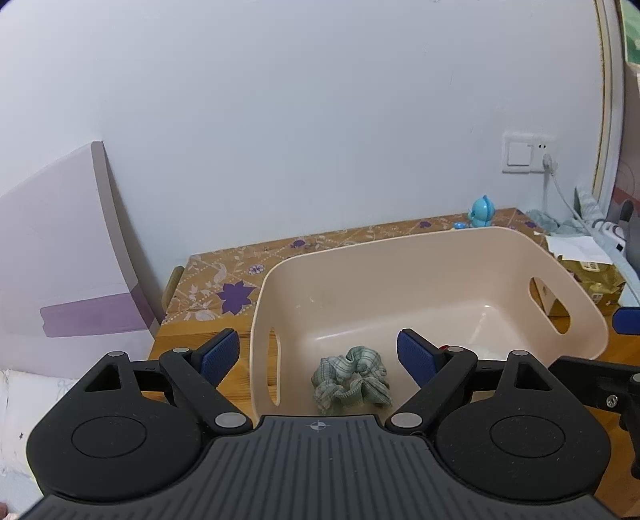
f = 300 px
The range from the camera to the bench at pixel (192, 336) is 15.6 inches.
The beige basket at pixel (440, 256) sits 12.7 inches from the camera.
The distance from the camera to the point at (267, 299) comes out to 10.8 inches.
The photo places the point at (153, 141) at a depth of 17.6 inches.
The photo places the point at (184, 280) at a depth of 20.2 inches.
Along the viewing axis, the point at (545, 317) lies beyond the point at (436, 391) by 7.2 inches.
